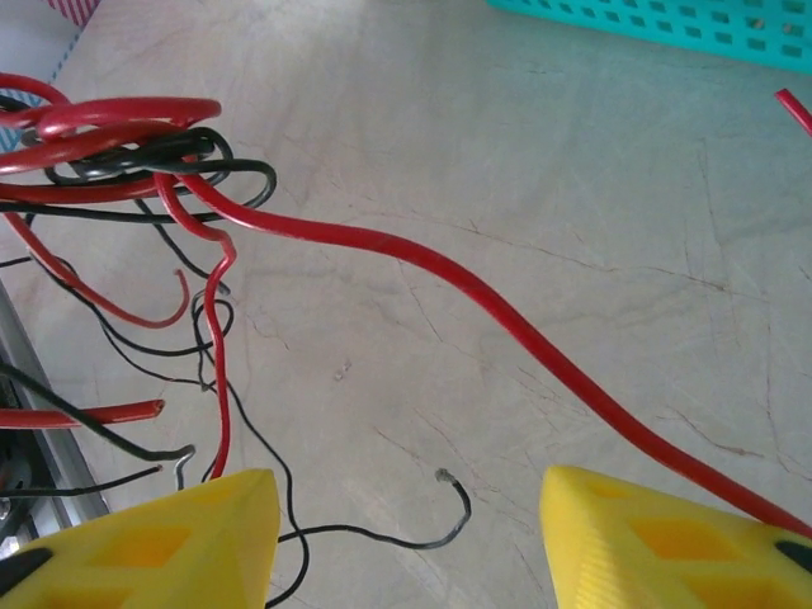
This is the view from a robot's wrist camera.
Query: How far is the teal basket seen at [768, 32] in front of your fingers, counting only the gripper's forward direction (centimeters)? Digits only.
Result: 10.8
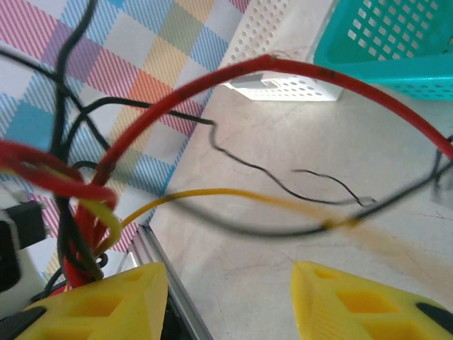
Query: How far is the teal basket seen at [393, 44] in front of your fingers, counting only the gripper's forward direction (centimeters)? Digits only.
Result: 22.2
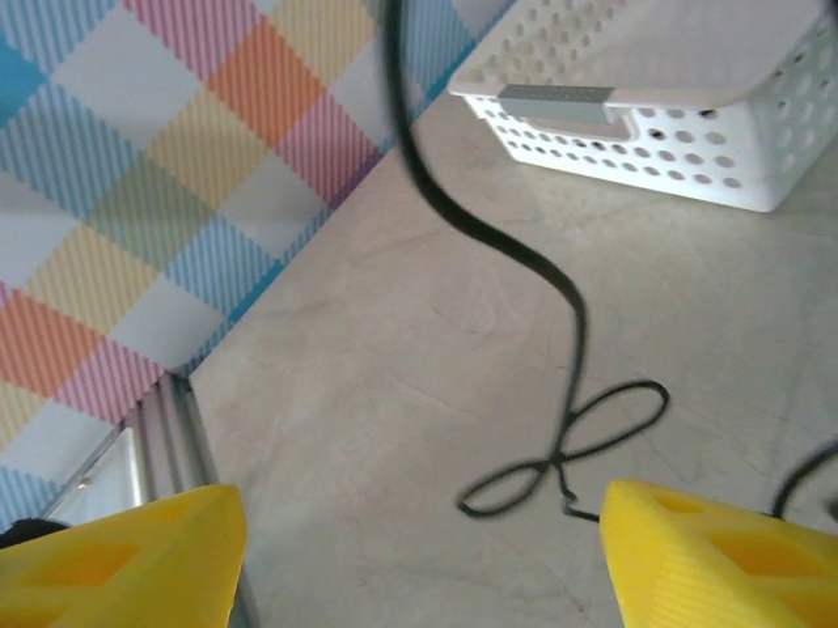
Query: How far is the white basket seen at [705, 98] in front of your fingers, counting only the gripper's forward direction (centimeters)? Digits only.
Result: 15.2
